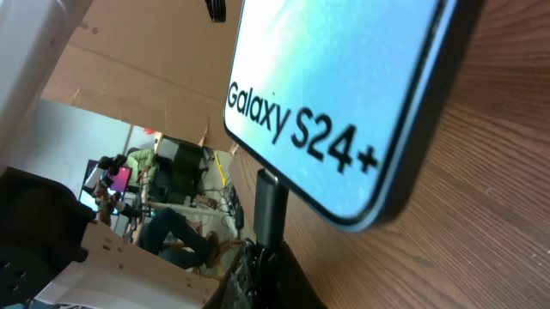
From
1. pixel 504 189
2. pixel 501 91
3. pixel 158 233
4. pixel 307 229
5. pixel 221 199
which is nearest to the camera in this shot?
pixel 504 189

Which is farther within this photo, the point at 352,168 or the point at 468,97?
the point at 468,97

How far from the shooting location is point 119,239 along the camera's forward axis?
0.941ft

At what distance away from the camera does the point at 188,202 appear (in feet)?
10.815

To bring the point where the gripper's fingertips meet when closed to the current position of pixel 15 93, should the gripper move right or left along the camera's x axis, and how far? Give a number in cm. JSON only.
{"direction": "left", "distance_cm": 16.4}

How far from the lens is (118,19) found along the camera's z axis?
2.166 ft

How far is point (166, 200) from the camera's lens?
310.3 centimetres

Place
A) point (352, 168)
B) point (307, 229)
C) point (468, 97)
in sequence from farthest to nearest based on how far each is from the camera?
point (307, 229) > point (468, 97) > point (352, 168)

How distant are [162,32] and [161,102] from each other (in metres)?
0.179

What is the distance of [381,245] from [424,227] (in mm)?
64

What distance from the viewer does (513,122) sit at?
273 mm

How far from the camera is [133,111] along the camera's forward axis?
28.87 inches

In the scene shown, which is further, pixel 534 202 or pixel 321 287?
pixel 321 287

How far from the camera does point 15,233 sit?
0.203 metres

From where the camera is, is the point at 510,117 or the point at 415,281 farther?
the point at 415,281

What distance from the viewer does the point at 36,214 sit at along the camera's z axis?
22.6 centimetres

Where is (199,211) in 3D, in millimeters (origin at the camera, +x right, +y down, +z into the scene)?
(-761, 612, 2913)

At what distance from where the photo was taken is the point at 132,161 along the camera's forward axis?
10.784 feet

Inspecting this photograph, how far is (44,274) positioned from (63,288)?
30mm

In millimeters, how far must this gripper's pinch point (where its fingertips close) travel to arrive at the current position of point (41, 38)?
191

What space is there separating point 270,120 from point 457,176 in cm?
31.0

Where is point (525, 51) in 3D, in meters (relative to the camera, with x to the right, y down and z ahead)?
(0.256, -0.103, 0.280)

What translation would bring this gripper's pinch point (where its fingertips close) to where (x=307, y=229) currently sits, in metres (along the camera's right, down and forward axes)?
(0.062, 0.101, 0.401)

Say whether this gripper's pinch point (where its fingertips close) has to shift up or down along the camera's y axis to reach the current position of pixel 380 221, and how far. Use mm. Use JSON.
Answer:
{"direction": "up", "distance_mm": 23}

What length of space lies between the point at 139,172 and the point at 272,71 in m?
3.438

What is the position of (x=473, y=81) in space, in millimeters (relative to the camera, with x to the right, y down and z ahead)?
(230, -82, 316)

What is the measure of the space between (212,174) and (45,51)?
3.052 m
